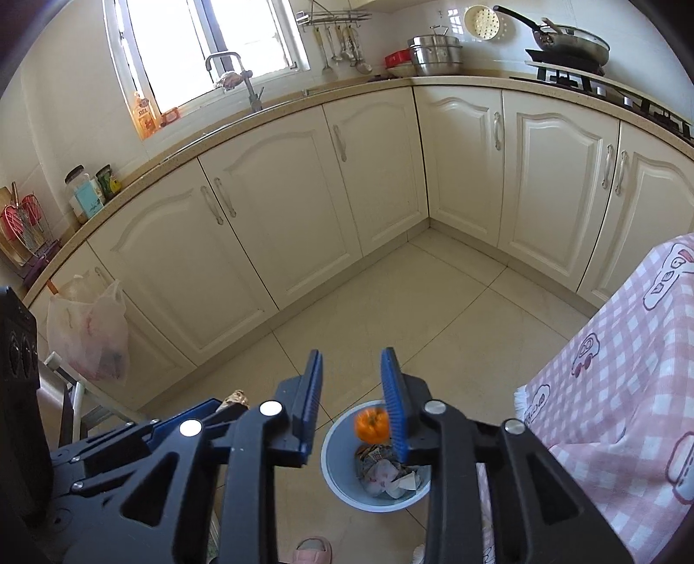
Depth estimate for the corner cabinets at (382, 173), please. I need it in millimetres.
1011 millimetres.

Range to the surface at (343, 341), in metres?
0.994 metres.

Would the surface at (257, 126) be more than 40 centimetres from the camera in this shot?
Yes.

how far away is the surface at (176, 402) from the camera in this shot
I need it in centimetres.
93.6 centimetres.

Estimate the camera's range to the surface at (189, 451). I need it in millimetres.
53 millimetres.

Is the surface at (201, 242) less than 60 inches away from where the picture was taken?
Yes.

